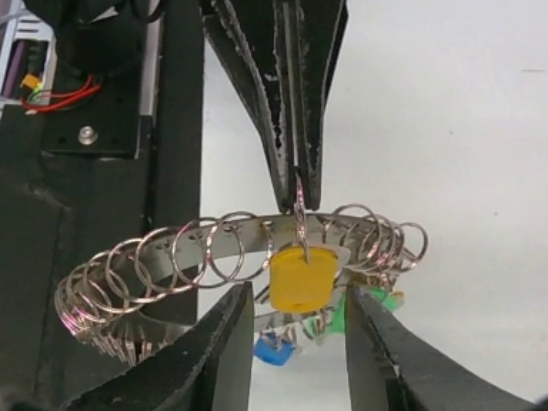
Operator: Can you estimate how wide the yellow key at pixel 301,286 actually is?
Robot: roughly 2.2 centimeters
Operator: How far does the yellow key at pixel 301,286 lie from the point of view of this shot?
Robot: roughly 19.2 centimeters
